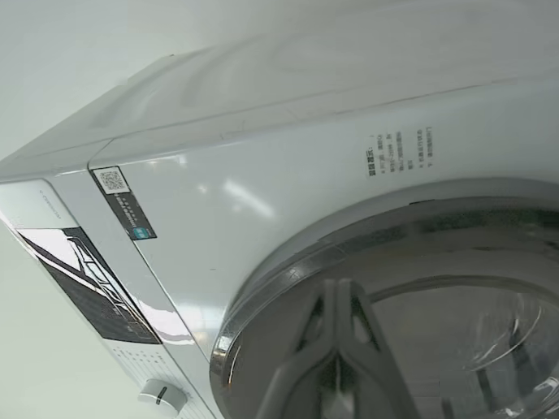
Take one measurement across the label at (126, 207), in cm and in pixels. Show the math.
Real size ≈ 6.2 cm
Endpoints: (104, 168), (143, 238)
Apparent size = sqrt((143 - 104)^2 + (238 - 168)^2) = 80 px
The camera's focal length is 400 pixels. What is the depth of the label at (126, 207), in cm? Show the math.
Distance = focal length * real size / apparent size = 400 * 6.2 / 80 = 31.0 cm
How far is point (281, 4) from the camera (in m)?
0.693
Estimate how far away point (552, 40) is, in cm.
29.8
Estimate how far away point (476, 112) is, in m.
0.260
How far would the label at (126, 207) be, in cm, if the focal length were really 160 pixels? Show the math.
Distance = focal length * real size / apparent size = 160 * 6.2 / 80 = 12.4 cm
